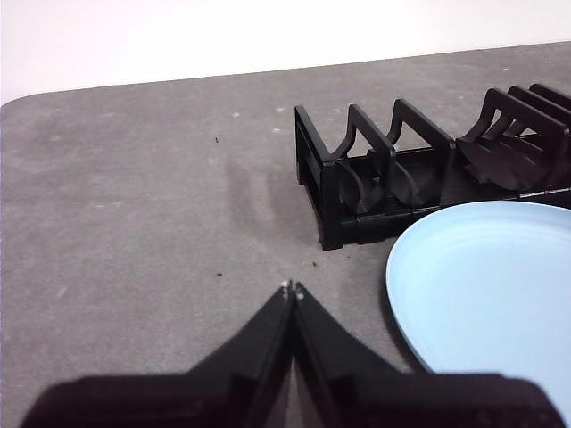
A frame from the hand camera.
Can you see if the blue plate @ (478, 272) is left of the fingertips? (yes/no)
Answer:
no
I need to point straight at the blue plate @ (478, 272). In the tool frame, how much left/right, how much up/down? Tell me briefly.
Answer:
The gripper should go 13.6 cm right and 7.4 cm down.
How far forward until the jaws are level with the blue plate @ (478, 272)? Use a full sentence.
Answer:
The forward distance from the fingertips along the gripper's pointing direction to the blue plate @ (478, 272) is 16.0 cm.
